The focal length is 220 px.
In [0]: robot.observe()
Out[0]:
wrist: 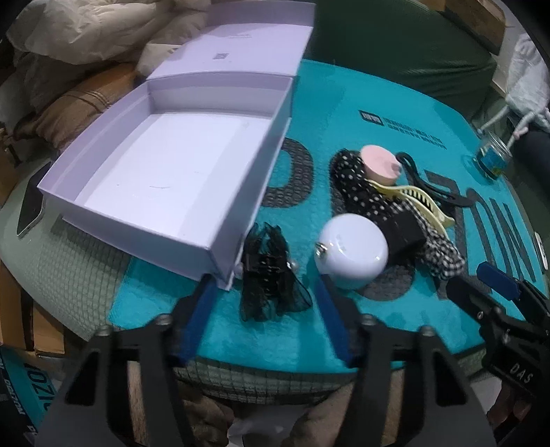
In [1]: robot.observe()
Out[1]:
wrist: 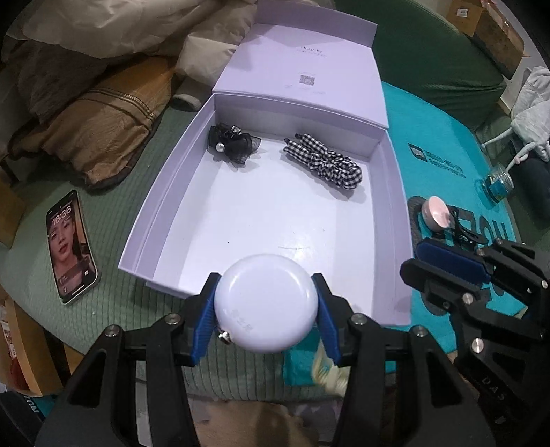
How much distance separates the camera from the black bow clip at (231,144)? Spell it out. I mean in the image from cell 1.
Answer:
Nine inches.
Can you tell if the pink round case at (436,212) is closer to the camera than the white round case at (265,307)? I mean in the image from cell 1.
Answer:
No.
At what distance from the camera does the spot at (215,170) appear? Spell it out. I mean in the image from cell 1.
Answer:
Nine inches.
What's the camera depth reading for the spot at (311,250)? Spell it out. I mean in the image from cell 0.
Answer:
Seven inches.
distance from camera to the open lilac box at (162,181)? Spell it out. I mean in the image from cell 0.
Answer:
Eight inches.
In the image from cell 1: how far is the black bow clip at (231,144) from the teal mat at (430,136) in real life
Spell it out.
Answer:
Seventeen inches.
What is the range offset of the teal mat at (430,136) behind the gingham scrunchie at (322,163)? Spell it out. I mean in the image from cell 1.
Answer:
Five inches.
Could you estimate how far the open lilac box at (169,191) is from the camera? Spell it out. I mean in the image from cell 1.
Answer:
Seven inches.
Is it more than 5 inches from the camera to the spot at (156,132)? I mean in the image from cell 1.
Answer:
Yes.
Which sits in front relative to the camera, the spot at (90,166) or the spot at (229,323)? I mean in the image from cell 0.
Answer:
The spot at (229,323).
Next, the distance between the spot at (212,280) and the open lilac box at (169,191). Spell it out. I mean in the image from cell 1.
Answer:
Five inches.
